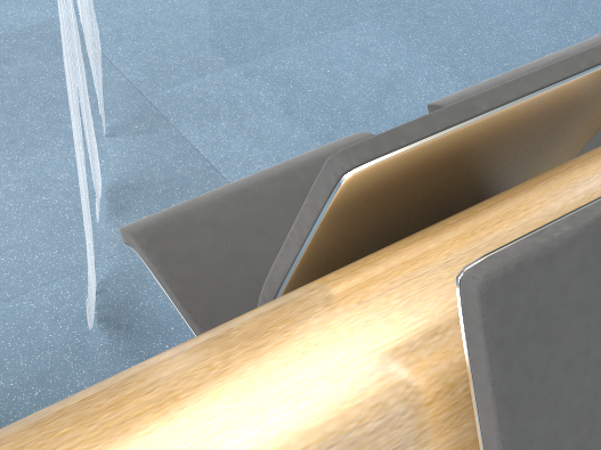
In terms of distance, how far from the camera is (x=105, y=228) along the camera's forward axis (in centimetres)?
221

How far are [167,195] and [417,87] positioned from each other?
77 centimetres

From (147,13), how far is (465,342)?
2212 mm

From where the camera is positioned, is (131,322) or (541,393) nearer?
(541,393)

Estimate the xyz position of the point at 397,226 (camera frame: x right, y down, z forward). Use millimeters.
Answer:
(115, 1, 1206)

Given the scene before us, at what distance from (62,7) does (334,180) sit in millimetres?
894

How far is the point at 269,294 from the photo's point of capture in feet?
3.98

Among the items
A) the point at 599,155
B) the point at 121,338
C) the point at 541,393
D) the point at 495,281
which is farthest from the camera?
the point at 121,338

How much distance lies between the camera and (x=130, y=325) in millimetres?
1998

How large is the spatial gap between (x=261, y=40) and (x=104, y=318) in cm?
110

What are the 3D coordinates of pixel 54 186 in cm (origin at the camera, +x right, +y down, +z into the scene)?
(-57, -9, 230)

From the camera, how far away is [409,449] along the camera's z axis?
945mm

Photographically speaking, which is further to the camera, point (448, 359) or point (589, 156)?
point (589, 156)

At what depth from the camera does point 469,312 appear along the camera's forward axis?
870 millimetres

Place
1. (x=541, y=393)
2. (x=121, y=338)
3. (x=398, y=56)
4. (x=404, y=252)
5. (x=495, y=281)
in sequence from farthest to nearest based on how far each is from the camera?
(x=398, y=56), (x=121, y=338), (x=404, y=252), (x=541, y=393), (x=495, y=281)

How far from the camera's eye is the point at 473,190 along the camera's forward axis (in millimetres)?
1259

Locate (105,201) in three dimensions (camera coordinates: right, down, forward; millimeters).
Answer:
(-441, -54, 2271)

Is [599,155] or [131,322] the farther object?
[131,322]

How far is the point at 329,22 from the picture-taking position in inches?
114

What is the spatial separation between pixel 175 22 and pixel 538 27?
1.04 meters

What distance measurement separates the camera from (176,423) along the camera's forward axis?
0.86 metres

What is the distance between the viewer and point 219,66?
270 centimetres

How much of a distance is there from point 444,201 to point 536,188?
14 cm
